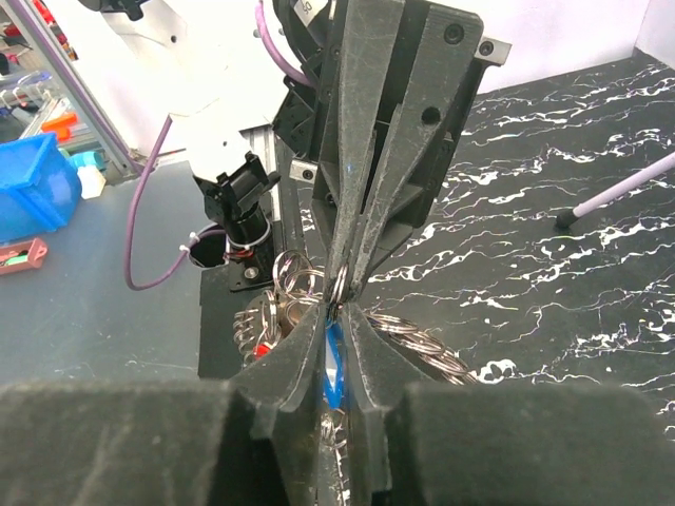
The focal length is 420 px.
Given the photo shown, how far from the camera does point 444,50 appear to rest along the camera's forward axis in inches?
6.30

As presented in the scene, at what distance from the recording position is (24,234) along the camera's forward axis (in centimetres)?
73.9

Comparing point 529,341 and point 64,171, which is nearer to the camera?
point 529,341

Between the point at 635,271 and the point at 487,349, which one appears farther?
the point at 635,271

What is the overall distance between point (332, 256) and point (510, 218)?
1.595 ft

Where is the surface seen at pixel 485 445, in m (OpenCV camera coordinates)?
(0.011, 0.014, 0.030)

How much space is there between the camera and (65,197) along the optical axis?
2.477 feet

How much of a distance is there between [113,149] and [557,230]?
2.562 feet

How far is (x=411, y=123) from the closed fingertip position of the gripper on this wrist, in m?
0.079

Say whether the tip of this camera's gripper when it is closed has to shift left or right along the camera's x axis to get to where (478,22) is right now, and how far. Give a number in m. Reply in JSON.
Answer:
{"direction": "right", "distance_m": 0.056}

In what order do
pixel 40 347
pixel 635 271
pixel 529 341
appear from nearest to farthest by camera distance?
pixel 529 341, pixel 635 271, pixel 40 347

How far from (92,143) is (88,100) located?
0.574 ft

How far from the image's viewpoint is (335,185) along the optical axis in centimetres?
18.4

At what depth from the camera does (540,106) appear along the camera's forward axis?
0.726 m

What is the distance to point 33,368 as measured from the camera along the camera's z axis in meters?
0.549

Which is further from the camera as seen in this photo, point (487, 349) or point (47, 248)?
point (47, 248)

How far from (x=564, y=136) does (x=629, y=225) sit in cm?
20.4

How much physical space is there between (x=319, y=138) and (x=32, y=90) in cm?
121.1

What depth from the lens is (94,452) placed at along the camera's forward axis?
0.098 ft

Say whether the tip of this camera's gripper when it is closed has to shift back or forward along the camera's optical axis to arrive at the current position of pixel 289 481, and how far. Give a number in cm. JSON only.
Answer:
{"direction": "back", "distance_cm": 8.5}

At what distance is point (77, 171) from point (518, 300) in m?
0.812

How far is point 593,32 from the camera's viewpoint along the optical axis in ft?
2.562

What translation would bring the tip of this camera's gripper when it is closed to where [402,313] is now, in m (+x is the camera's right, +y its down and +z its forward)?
(0.079, 0.049, 0.353)

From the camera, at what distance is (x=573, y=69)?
815 millimetres

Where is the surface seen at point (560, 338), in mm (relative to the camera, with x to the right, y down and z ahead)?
(242, 89, 447)

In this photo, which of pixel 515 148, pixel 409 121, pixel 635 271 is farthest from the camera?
pixel 515 148

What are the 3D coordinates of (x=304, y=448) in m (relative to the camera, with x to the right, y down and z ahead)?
(-0.007, 0.040, 0.087)
